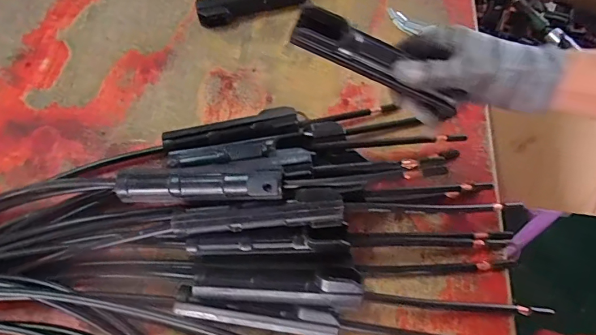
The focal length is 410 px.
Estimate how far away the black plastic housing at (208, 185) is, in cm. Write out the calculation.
Endpoints: (114, 187), (282, 184)
Real span: about 15.6 cm
Span in the image = sqrt((282 - 114)^2 + (187 - 184)^2) = 168 px
Depth = focal length * real span / span in the image = 410 * 15.6 / 168 = 38.1 cm
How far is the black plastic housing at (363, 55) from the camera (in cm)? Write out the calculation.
Endpoints: (297, 20), (455, 103)
Real span: about 15.0 cm
Span in the image = sqrt((455 - 297)^2 + (103 - 20)^2) = 178 px
Depth = focal length * real span / span in the image = 410 * 15.0 / 178 = 34.6 cm
